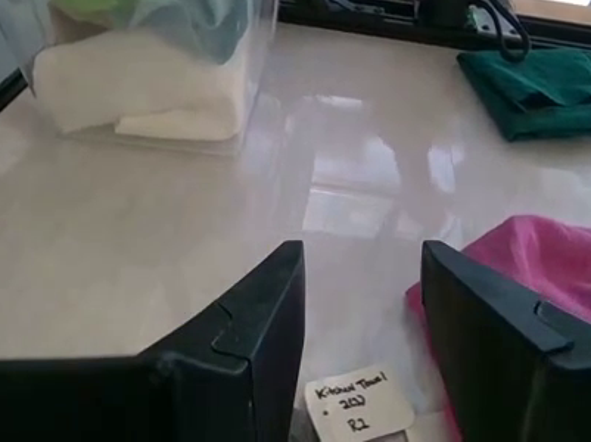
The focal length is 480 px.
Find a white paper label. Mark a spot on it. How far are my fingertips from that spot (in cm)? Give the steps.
Where the fingertips would meet: pixel (368, 257), depth ~ 10.9 cm
White paper label: pixel (358, 405), depth ~ 23.2 cm
Ahead = object depth - fingertip depth = 23.2 - 10.9 = 12.3 cm
Right of the fingertips ~ 0.7 cm
Down from the fingertips ~ 9.4 cm
Straight-line distance = sqrt(ahead**2 + right**2 + down**2) = sqrt(12.3**2 + 0.7**2 + 9.4**2) = 15.5 cm
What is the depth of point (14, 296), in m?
0.256
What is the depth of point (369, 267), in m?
0.293
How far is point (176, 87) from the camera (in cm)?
31.5
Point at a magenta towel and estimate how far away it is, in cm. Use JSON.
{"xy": [579, 282], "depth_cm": 23.6}
